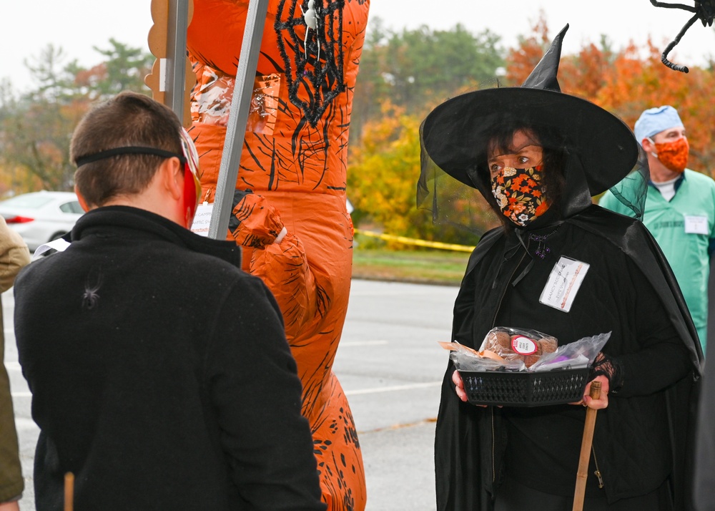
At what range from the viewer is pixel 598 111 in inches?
110

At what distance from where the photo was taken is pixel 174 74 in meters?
2.67

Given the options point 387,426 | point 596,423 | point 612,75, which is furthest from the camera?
point 612,75

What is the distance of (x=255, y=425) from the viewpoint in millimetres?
1753

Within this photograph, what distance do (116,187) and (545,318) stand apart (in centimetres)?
151

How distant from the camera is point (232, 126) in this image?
8.31 ft

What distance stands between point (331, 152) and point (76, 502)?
1683mm

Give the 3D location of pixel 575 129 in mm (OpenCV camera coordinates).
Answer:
(686, -394, 2879)

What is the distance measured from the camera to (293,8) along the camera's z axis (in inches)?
120

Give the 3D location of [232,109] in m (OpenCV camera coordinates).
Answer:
(-0.35, -0.41, 2.55)

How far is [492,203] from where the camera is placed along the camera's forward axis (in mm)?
3152

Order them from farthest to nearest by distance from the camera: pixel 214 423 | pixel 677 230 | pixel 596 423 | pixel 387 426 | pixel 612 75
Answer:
pixel 612 75
pixel 387 426
pixel 677 230
pixel 596 423
pixel 214 423

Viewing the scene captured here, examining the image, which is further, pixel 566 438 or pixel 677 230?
pixel 677 230

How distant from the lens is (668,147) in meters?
5.57

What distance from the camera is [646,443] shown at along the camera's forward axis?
2820 mm

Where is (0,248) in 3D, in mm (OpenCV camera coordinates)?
(-1556, -30, 3992)

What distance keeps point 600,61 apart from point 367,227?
35.1 feet

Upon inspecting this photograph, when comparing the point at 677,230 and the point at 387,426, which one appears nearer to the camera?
the point at 677,230

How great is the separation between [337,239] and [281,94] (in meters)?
0.53

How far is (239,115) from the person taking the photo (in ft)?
8.34

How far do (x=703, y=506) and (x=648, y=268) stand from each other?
0.92 metres

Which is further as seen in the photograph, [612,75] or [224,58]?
[612,75]

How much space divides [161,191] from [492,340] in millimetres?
1232
